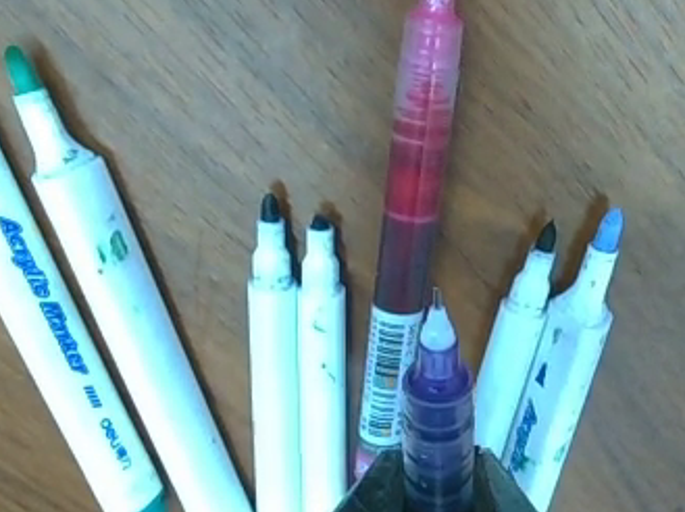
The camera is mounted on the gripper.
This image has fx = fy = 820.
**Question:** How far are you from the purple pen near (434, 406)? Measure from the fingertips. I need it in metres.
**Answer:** Around 0.047 metres.

